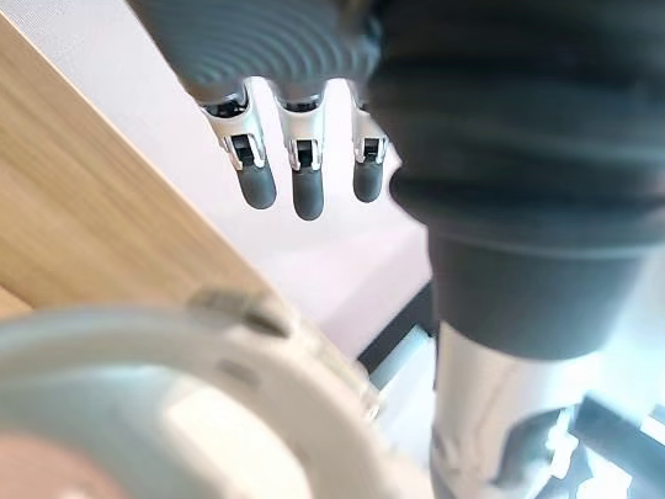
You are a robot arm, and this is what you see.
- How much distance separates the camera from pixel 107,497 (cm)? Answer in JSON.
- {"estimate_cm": 10.4}
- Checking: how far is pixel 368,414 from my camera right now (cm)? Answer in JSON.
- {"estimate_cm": 15.4}
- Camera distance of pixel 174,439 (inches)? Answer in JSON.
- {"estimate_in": 4.8}
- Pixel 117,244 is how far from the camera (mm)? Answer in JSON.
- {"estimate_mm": 154}
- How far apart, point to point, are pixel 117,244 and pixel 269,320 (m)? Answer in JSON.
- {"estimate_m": 0.073}
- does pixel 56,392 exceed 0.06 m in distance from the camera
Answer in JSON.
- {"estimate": true}
